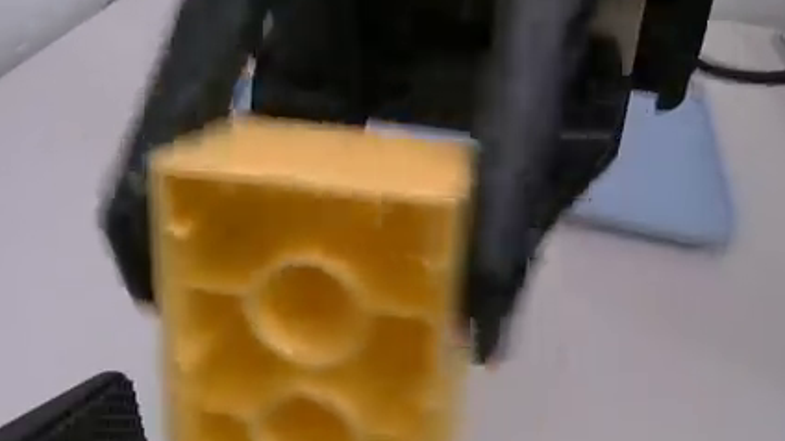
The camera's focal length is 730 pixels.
1. Estimate the left/right move needed to align the gripper with the small yellow block at (308, 239).
Left 1.8 centimetres
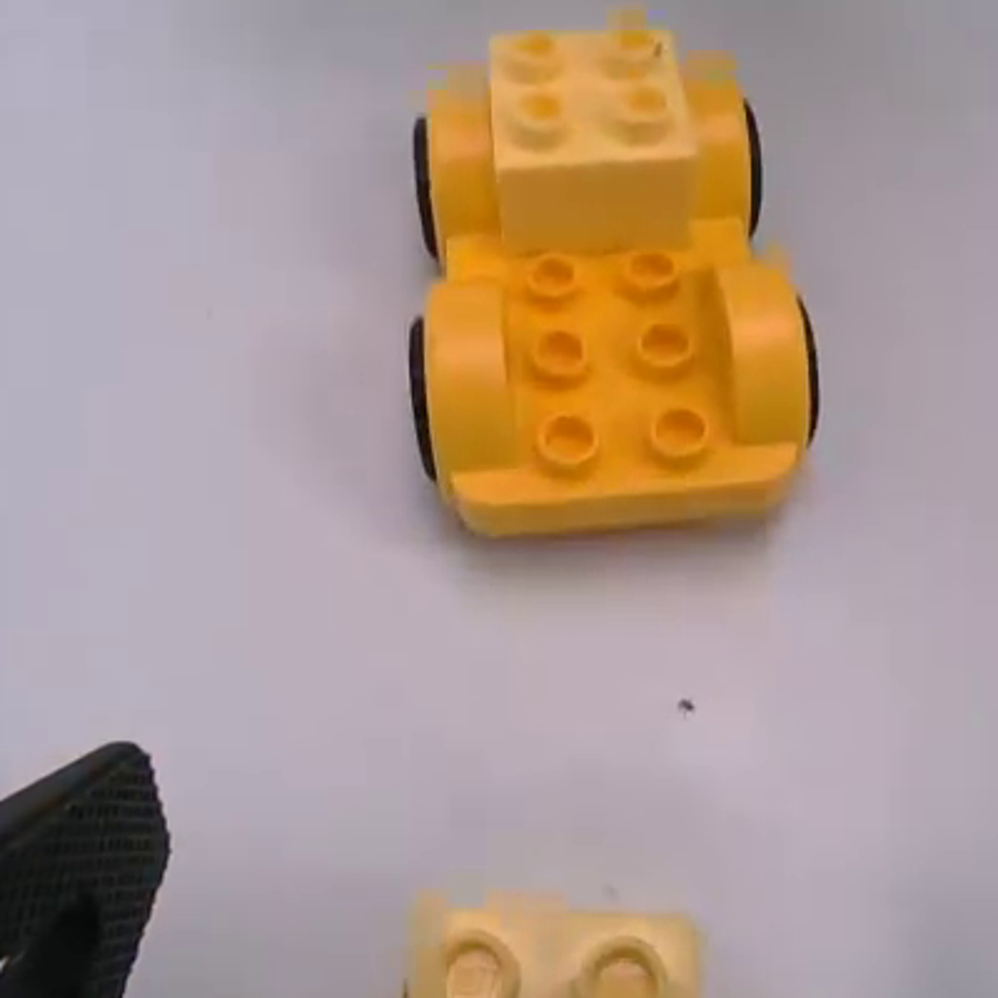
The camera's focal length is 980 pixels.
2. Estimate the left/right move needed to align the gripper with the block at (510, 964).
Left 1.3 centimetres
